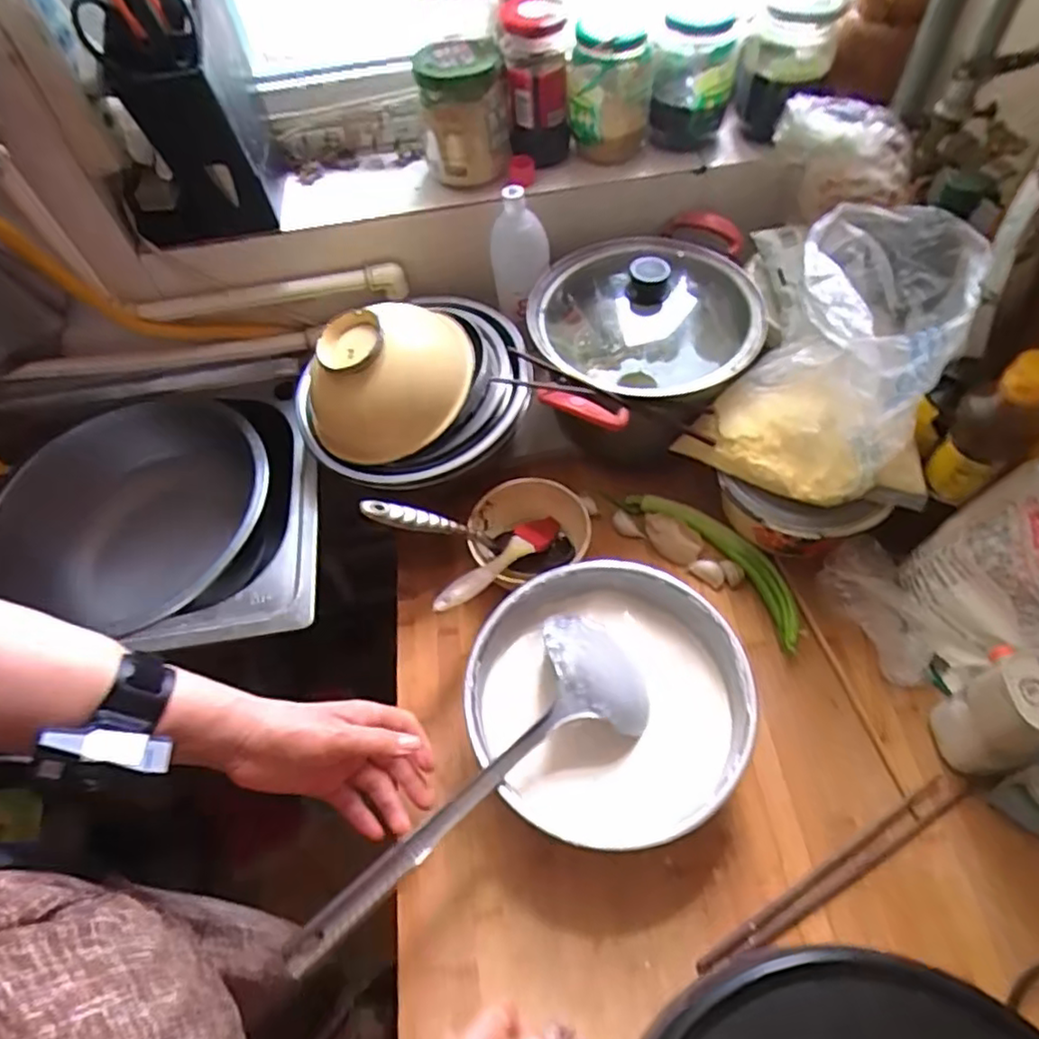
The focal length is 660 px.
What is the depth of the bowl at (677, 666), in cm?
55.9
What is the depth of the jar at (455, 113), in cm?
69.1
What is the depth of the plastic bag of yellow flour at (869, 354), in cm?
56.9
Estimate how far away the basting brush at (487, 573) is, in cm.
63.3
